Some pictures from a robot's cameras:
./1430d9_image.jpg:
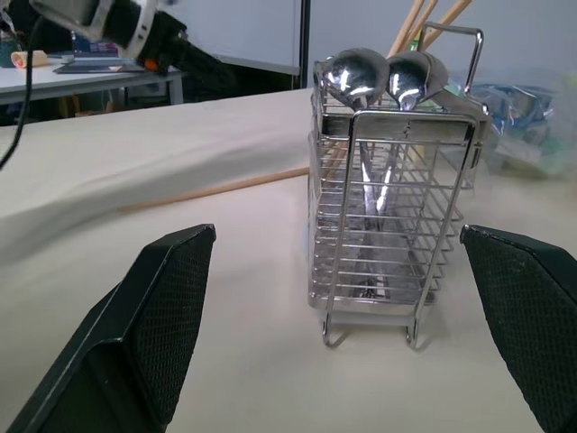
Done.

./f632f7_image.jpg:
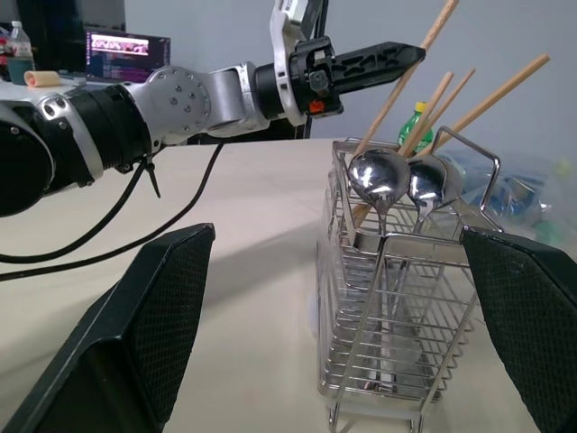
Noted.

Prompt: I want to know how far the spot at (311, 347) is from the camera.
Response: 29.9cm

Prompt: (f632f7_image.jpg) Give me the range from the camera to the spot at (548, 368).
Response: 6.6cm

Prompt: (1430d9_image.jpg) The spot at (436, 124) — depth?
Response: 16.8cm

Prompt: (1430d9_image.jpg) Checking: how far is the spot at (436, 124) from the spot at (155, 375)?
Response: 15.9cm

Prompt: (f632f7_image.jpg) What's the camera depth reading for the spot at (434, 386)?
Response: 23.2cm

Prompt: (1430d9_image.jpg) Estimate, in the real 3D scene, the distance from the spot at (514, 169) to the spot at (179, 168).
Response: 43.0cm

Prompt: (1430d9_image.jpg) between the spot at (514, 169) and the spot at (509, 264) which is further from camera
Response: the spot at (514, 169)

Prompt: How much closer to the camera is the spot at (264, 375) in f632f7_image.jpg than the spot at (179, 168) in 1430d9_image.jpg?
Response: 19.5cm

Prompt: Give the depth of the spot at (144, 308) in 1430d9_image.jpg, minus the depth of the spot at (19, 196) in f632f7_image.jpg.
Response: -13.6cm

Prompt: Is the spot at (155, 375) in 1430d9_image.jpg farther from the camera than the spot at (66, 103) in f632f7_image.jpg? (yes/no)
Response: no

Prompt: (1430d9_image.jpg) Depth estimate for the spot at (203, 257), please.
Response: 9.3cm

